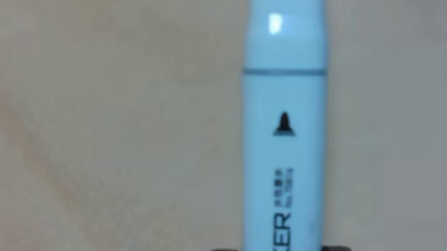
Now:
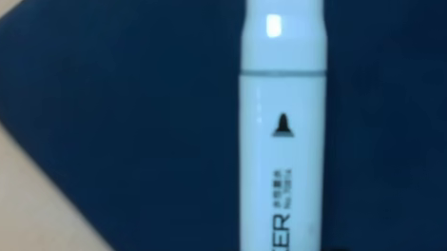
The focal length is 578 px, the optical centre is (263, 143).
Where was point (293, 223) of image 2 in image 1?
moved
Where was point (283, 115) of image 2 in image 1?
moved
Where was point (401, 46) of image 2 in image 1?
out of view
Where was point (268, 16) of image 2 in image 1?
moved
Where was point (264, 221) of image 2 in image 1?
moved
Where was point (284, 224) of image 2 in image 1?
moved
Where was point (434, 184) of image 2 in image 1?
out of view
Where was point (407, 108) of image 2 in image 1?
out of view
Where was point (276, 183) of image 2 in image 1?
moved
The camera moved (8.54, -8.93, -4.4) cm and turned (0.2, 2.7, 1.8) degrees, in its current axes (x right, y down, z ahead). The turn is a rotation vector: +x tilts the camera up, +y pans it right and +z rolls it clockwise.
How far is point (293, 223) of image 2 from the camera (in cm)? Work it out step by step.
Match in image 1: it moved, so can't triangulate
Estimated depth ≈ 10.3 cm
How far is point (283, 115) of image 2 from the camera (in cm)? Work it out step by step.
Match in image 1: it moved, so can't triangulate
Estimated depth ≈ 10.0 cm
